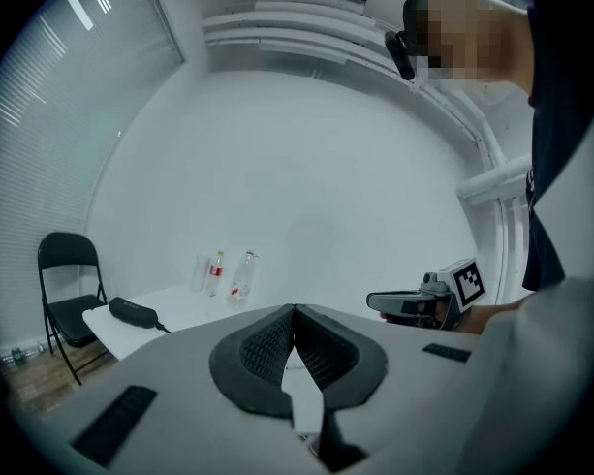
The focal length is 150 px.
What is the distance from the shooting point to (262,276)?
75.8cm

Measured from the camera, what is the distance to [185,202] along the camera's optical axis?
2.453 ft

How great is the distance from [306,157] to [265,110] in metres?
0.532

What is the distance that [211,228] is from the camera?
752 millimetres

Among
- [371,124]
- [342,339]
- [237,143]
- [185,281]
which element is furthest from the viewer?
[371,124]

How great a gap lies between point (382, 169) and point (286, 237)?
81.1cm

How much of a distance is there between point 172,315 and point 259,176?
0.794 metres

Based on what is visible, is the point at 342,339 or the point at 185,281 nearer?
the point at 342,339

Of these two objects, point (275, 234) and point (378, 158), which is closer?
point (275, 234)

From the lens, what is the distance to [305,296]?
0.770 meters

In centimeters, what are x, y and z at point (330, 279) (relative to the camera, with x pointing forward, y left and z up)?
(78.7, -18.8, -23.4)

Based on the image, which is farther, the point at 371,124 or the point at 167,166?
the point at 371,124

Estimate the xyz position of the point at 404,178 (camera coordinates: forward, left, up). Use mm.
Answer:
(895, -793, 425)

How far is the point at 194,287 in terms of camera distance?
0.657 metres

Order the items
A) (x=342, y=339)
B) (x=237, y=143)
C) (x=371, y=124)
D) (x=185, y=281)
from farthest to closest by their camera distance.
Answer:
(x=371, y=124)
(x=237, y=143)
(x=185, y=281)
(x=342, y=339)

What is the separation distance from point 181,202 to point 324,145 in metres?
0.979

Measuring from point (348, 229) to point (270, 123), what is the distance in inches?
34.69

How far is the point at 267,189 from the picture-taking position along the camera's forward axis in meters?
0.800

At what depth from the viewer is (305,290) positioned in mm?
772

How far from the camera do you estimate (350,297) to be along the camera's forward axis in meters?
0.787

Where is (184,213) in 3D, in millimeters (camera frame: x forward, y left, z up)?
(741, 676, 140)

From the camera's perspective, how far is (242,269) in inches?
25.98

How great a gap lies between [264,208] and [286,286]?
0.442 meters
